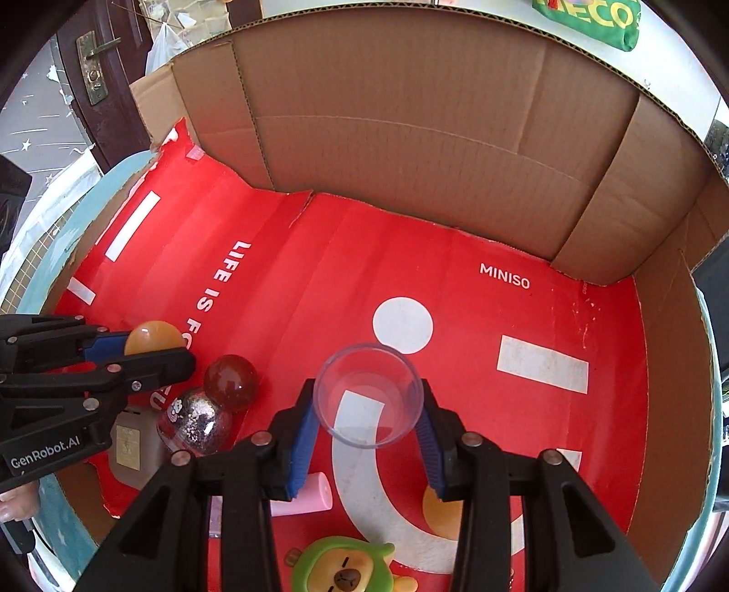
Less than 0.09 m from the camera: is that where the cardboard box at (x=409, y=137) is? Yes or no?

No.

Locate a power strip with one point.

Not in view.

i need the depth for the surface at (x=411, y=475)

Around 0.112 m.

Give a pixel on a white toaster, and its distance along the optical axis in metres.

Not visible.

